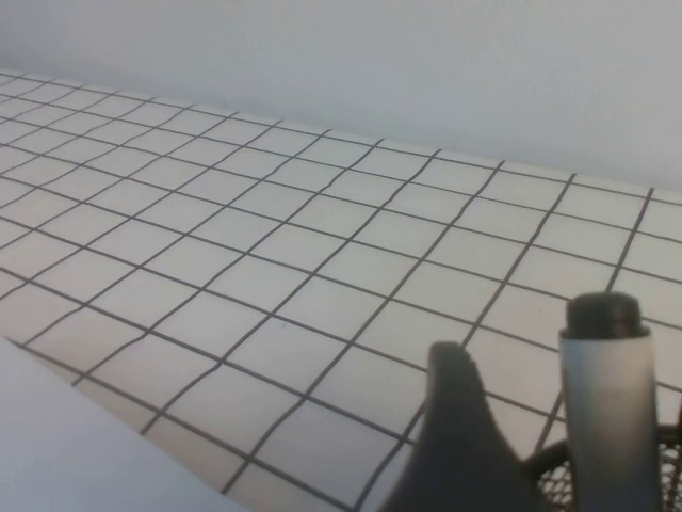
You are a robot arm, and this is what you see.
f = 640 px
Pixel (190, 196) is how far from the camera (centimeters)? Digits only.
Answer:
47.0
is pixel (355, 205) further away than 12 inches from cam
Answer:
yes
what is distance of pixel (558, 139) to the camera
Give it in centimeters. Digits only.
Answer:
43.9
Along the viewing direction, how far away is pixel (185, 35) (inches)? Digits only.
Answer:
22.0
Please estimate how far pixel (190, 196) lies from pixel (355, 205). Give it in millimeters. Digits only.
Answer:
123
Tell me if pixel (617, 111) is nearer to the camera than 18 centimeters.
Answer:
no
